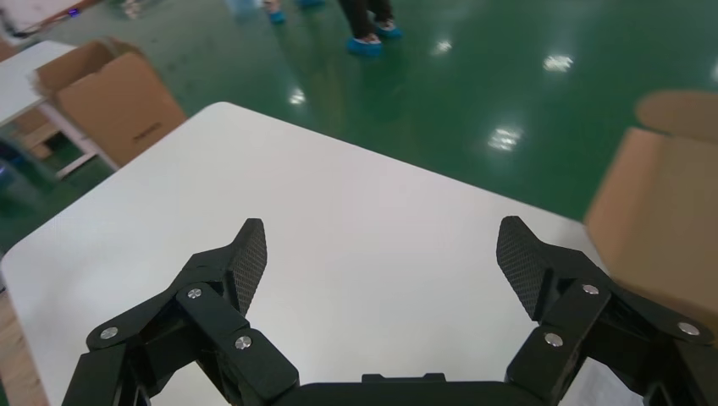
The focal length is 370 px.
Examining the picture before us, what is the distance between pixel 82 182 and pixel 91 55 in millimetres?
1398

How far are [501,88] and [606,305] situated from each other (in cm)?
206.2

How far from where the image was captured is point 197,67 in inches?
125.06

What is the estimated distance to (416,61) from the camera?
2.308 metres

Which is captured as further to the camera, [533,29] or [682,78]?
[533,29]

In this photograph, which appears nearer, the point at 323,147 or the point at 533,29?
the point at 323,147

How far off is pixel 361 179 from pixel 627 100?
1.670m

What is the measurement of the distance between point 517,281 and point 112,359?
0.122m

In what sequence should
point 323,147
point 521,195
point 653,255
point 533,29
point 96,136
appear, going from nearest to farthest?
point 653,255
point 323,147
point 96,136
point 521,195
point 533,29

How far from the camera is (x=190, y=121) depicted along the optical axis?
897 mm

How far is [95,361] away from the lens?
7.8cm

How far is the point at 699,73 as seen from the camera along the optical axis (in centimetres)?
164.3

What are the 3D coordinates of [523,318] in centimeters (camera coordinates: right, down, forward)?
(17.5, 12.0, 39.7)

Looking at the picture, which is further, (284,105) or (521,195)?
(284,105)

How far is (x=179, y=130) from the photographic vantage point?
2.907ft

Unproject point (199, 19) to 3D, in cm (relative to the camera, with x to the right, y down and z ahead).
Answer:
(-173.7, -202.1, 392.8)

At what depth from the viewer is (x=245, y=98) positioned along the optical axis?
2.608 m

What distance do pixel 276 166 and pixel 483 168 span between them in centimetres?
118.7

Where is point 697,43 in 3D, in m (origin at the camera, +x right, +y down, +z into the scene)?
(1.605, -0.783, 1.752)

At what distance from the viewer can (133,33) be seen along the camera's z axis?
13.762 feet

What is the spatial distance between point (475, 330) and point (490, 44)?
2.221m

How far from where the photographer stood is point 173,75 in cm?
321.6

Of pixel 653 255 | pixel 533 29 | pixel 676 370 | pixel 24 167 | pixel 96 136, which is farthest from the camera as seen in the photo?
pixel 24 167
